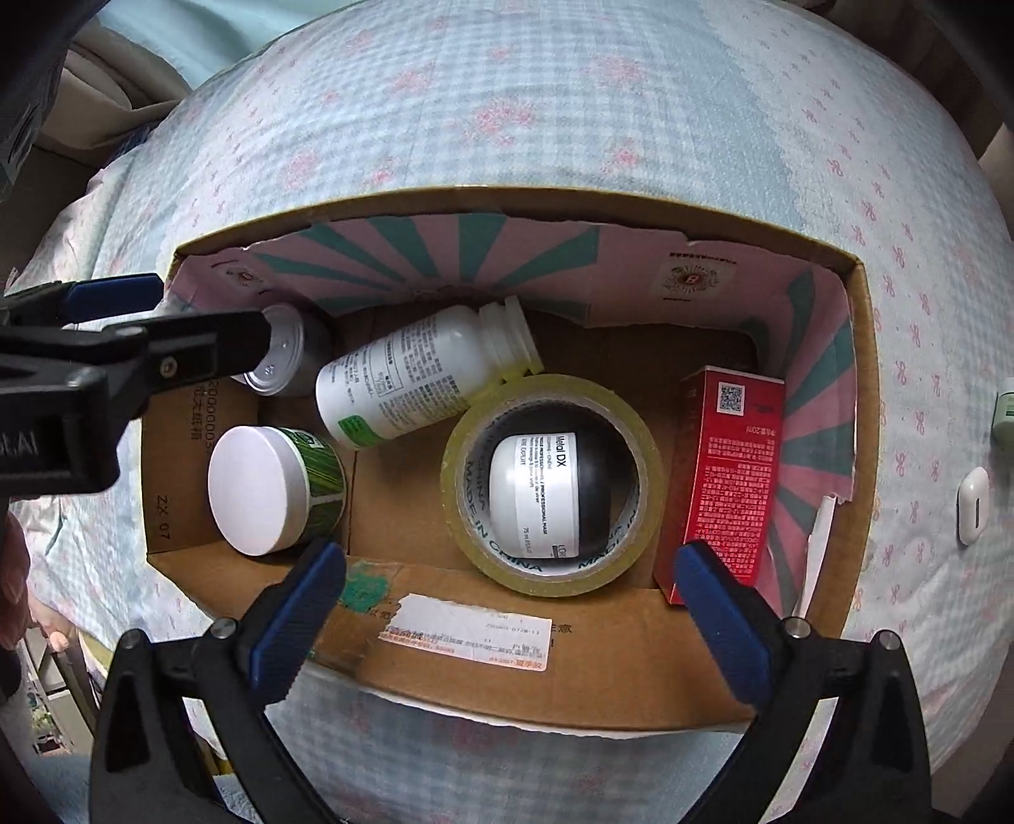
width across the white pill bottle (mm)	46
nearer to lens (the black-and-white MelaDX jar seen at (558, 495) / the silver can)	black-and-white MelaDX jar
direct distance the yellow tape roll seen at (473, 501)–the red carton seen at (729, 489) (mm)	112
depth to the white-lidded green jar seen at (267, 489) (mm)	163
